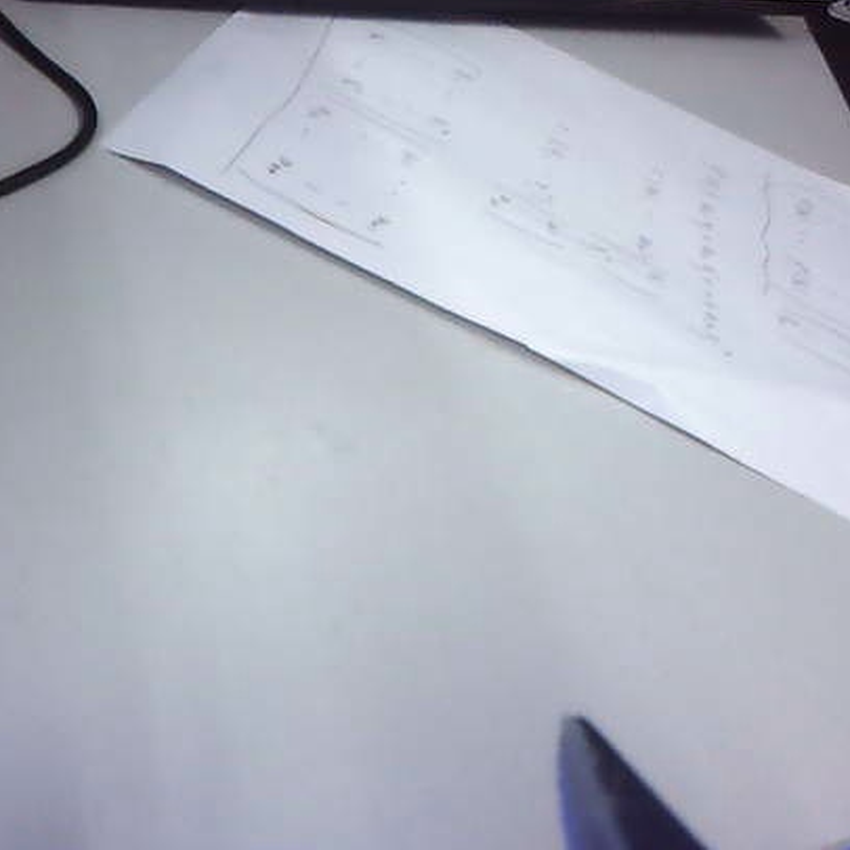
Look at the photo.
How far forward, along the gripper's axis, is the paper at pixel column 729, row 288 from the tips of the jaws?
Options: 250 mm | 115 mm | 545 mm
250 mm
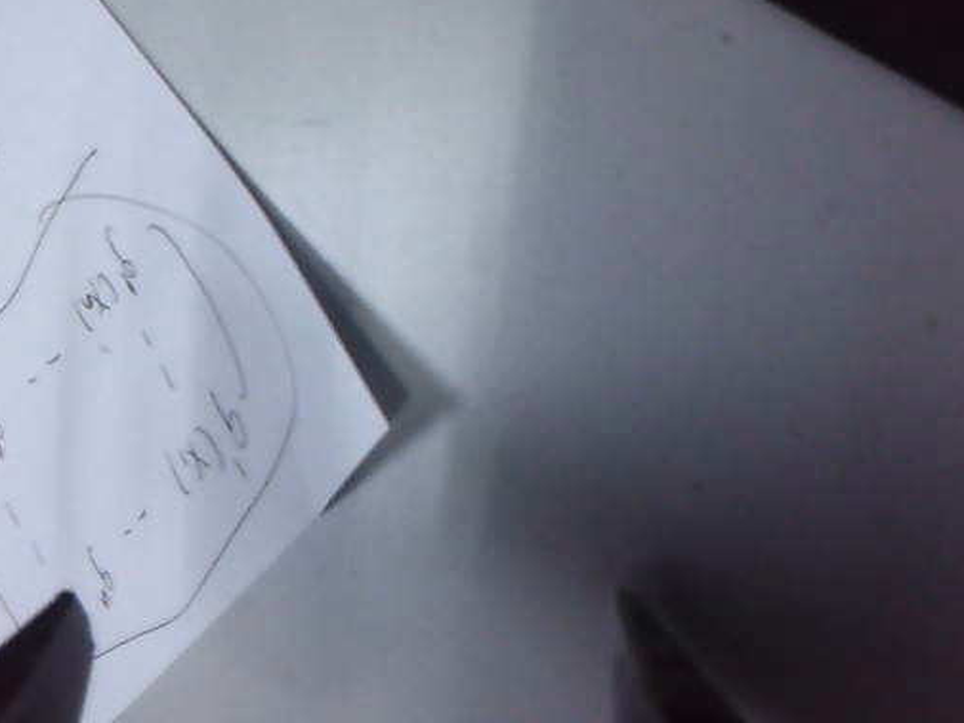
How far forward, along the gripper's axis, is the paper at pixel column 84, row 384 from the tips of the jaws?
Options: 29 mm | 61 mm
61 mm
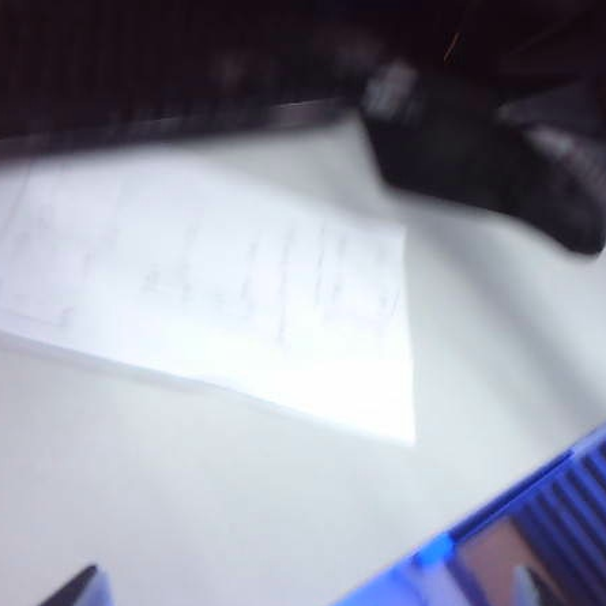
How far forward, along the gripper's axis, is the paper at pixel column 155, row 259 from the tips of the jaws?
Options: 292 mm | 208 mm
292 mm
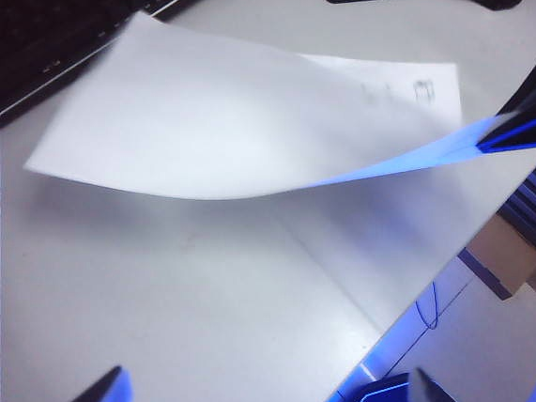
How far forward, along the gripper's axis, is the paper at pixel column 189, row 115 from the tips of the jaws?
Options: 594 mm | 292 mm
292 mm
